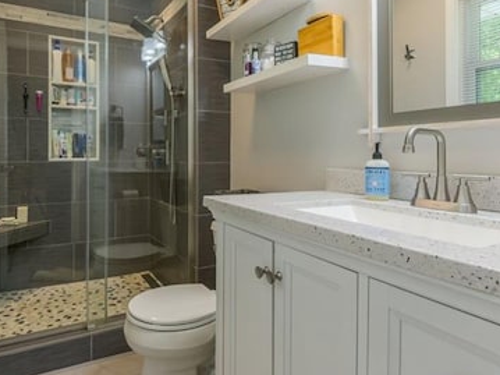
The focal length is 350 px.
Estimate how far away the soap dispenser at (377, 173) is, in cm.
116.2
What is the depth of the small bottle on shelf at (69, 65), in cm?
256.6
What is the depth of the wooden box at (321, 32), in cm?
140.3
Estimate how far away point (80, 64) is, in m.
2.525
